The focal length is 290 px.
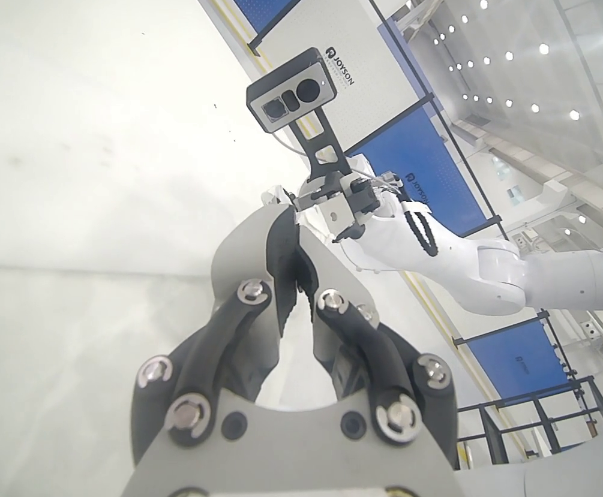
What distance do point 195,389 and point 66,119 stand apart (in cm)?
27.4

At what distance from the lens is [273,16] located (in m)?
2.508

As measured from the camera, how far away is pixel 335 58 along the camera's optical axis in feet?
8.477

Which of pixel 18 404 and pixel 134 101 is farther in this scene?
pixel 134 101

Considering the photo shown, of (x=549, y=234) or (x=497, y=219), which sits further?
(x=549, y=234)

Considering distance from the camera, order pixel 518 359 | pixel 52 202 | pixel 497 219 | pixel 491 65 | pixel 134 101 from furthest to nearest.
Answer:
pixel 491 65 → pixel 518 359 → pixel 497 219 → pixel 134 101 → pixel 52 202

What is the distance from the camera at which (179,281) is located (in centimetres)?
26.3

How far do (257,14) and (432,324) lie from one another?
4030 millimetres

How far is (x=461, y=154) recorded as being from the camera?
2.724 metres

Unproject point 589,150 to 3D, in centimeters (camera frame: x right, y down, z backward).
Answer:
(497.2, -167.3, -452.5)

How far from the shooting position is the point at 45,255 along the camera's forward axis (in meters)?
0.181

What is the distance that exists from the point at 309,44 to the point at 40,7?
2.916 m

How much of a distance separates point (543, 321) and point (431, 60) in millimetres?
5098

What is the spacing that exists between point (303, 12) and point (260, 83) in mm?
3020

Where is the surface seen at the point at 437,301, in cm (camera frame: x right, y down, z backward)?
(186.9, 73.5, -397.5)

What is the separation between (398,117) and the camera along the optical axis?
8.913ft

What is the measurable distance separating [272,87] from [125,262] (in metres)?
0.179

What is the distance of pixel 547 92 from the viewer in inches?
180.73

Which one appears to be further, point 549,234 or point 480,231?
point 549,234

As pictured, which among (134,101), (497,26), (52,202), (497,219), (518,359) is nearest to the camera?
(52,202)

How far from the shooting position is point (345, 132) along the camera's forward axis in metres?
2.941

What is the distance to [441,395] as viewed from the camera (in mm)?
71

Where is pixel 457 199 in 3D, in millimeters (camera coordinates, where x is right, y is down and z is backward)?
(1628, -505, -2935)
